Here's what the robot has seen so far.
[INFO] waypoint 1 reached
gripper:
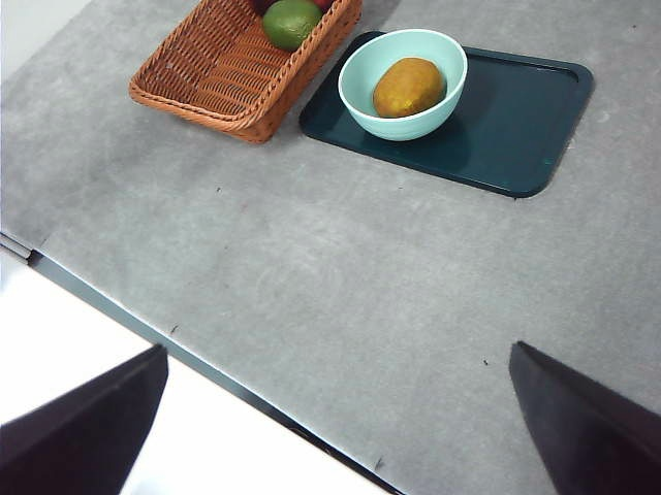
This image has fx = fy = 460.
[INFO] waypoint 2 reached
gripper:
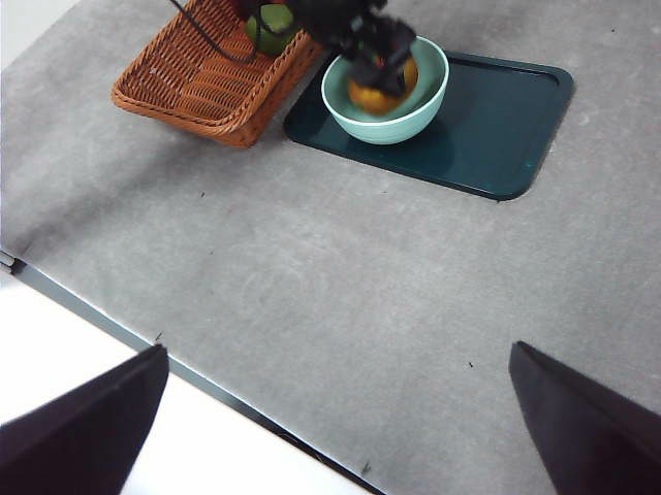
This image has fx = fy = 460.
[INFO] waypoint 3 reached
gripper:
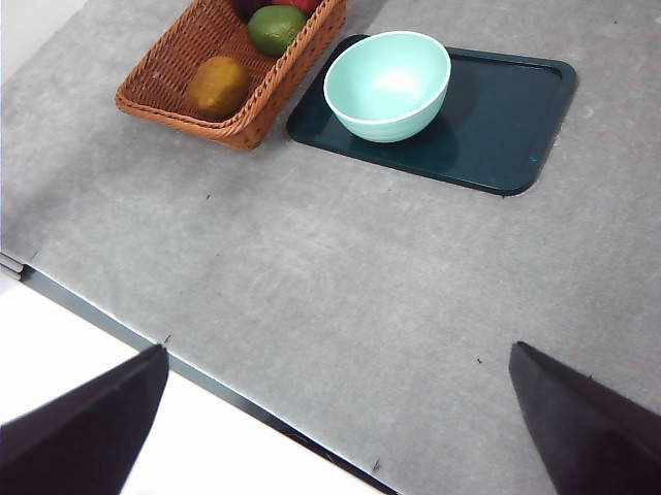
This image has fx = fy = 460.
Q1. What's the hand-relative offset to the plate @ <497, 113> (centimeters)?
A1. right 15.3 centimetres, up 2.8 centimetres and forward 36.4 centimetres

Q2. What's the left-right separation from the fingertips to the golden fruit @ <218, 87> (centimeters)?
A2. left 12.8 centimetres

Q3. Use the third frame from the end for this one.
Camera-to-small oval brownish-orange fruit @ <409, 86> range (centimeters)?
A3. 43.8 centimetres

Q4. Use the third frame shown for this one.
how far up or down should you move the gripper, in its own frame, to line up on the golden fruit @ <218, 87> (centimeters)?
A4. up 5.0 centimetres

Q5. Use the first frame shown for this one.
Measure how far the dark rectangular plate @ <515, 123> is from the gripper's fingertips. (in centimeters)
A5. 39.0 centimetres

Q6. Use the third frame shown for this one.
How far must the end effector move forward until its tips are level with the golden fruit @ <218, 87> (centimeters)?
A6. 42.1 centimetres

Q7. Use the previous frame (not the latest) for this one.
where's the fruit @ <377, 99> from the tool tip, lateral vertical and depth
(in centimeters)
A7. right 3.6 centimetres, up 4.3 centimetres and forward 35.2 centimetres

